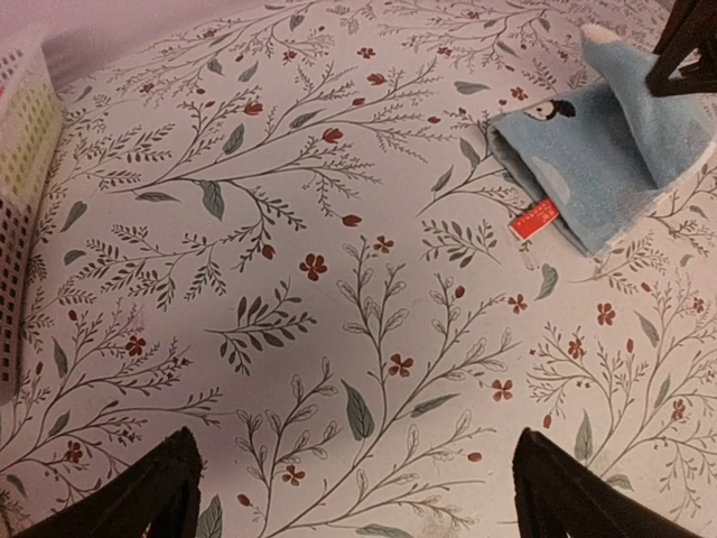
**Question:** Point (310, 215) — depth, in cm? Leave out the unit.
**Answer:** 24.7

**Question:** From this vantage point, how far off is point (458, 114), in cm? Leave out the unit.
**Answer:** 28.2

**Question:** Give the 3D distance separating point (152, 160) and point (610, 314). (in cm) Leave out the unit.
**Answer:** 35.8

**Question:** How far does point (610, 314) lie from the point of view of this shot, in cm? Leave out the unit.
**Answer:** 21.9

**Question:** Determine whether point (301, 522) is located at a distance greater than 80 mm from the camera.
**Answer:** Yep

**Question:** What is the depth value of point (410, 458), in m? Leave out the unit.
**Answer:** 0.190

